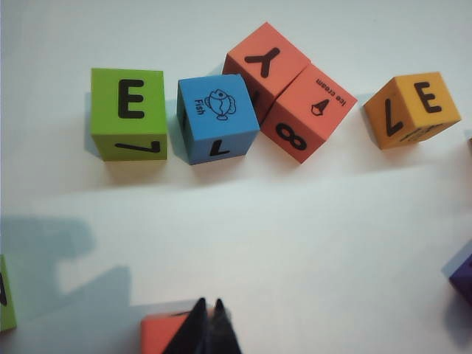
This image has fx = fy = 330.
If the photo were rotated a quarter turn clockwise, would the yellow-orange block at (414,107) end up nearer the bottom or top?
bottom
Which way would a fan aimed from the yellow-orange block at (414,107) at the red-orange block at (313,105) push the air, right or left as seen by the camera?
left
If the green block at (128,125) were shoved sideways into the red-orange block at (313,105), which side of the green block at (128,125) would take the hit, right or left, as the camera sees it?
right
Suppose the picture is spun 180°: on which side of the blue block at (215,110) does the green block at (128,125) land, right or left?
right
